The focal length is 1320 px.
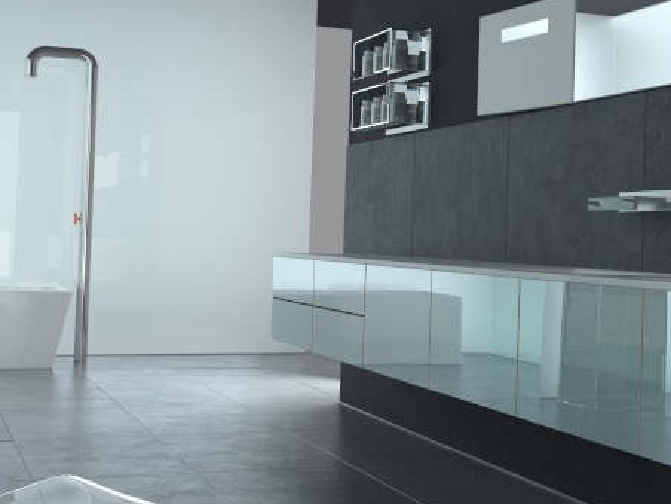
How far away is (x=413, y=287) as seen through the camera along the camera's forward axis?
6.12 m

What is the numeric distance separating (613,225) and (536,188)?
0.83 meters

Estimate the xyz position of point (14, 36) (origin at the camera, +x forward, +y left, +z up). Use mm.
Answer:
(12649, 2969, 2015)

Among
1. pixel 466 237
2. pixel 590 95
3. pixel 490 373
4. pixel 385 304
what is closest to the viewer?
pixel 490 373

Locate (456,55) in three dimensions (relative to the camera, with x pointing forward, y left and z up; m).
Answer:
(7.66, -0.71, 1.15)

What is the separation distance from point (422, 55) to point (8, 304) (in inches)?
199

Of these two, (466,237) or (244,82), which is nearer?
(466,237)

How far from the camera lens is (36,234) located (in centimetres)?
1276

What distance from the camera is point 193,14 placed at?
13135 mm

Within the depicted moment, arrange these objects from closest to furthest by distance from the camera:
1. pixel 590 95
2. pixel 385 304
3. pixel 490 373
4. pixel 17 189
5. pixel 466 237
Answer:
pixel 490 373, pixel 590 95, pixel 385 304, pixel 466 237, pixel 17 189

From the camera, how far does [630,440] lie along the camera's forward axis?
4187 mm

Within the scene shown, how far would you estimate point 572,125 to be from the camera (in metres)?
6.18

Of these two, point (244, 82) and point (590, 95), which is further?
point (244, 82)

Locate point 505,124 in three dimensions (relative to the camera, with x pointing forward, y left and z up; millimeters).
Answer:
(6921, -900, 678)

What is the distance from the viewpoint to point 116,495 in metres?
4.42

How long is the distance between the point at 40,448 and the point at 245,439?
1.14m

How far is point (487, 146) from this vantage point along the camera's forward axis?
7.14 m

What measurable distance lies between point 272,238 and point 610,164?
783cm

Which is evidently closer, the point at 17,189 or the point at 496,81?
the point at 496,81

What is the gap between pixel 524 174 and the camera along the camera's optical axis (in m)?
6.68

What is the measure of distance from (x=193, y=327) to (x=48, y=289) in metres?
1.81

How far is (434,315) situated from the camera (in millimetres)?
5860

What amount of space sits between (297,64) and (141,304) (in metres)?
2.83
